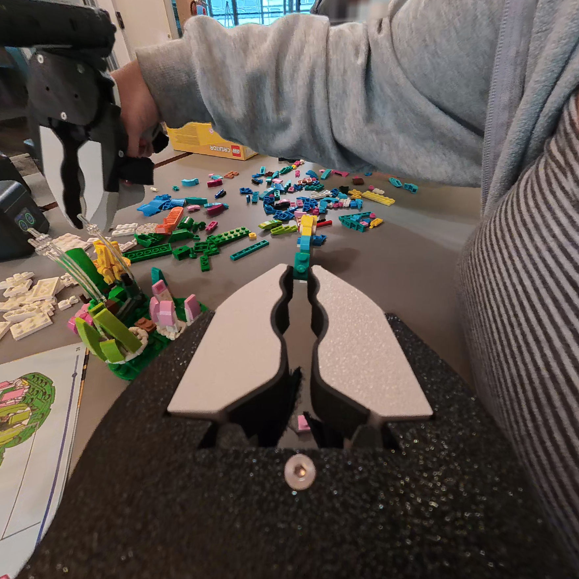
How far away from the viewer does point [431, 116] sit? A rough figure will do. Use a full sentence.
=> The depth of point [431, 116] is 9 inches.
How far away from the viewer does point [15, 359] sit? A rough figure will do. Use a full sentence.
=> The depth of point [15, 359] is 8 inches.
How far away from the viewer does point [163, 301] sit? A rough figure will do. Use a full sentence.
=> The depth of point [163, 301] is 7 inches.
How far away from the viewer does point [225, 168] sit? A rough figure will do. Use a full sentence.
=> The depth of point [225, 168] is 20 inches.
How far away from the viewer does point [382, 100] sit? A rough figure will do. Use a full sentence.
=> The depth of point [382, 100] is 10 inches.
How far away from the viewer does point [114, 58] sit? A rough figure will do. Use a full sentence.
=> The depth of point [114, 58] is 134 inches.
